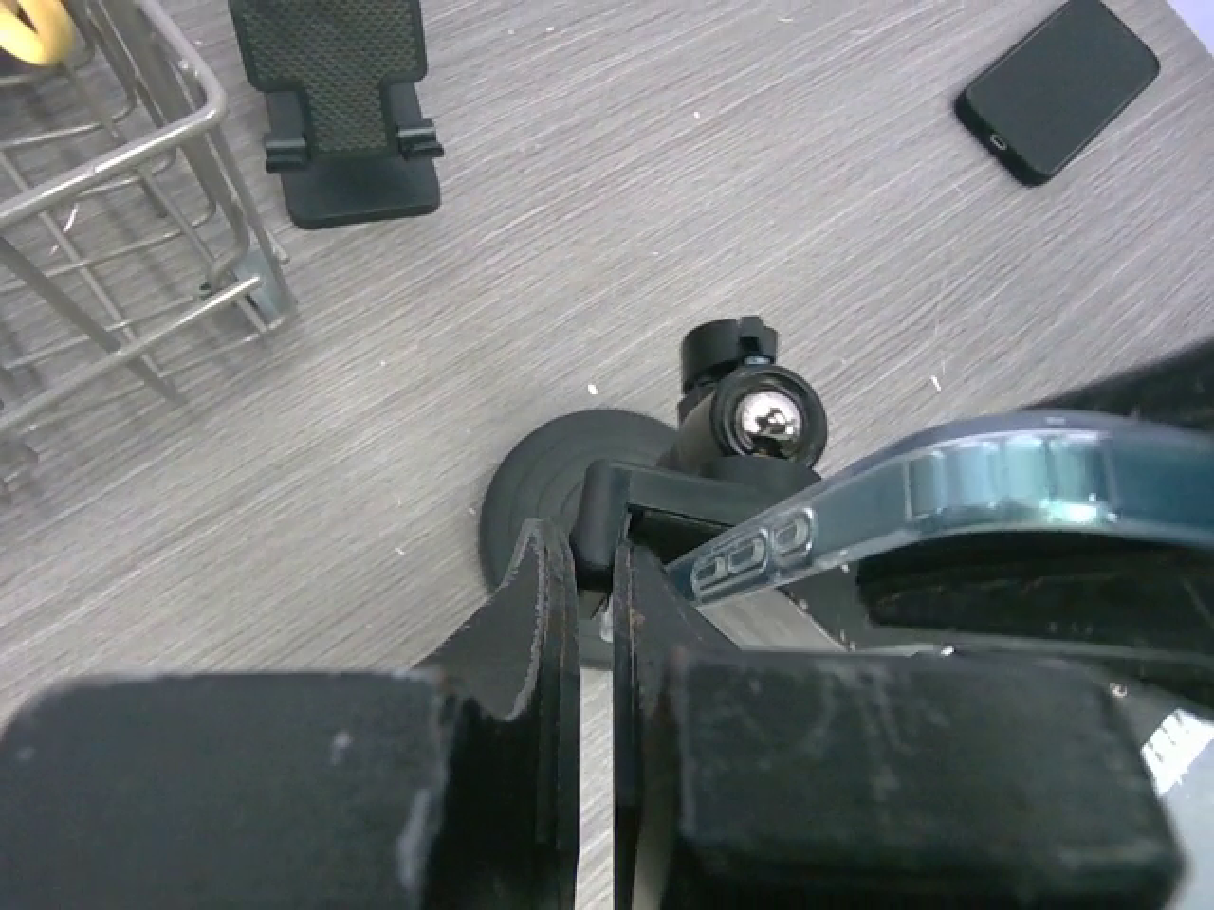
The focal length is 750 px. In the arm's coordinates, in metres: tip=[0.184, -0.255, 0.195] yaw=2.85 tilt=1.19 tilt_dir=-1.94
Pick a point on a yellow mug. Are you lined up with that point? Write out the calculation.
Yellow mug: at (44, 42)
Going straight down, the gripper lands at: (591, 550)
Error right in the picture ≈ -0.185 m
Error up in the picture ≈ 0.201 m
Picture right, in the arm's axes = (cos(yaw), sin(yaw)) = (cos(2.85), sin(2.85)) = (-0.958, 0.287)
Picture up, in the arm's axes = (-sin(yaw), cos(yaw)) = (-0.287, -0.958)
Move = error right * picture right + error up * picture up = -0.185 * (-0.958, 0.287) + 0.201 * (-0.287, -0.958) = (0.120, -0.246) m
Goal = tip + move = (0.184, -0.255) + (0.120, -0.246) = (0.304, -0.501) m
Distance to move = sqrt(0.120^2 + (-0.246)^2) = 0.274 m
Lined up (within 0.02 m)? 0.274 >= 0.02, so no
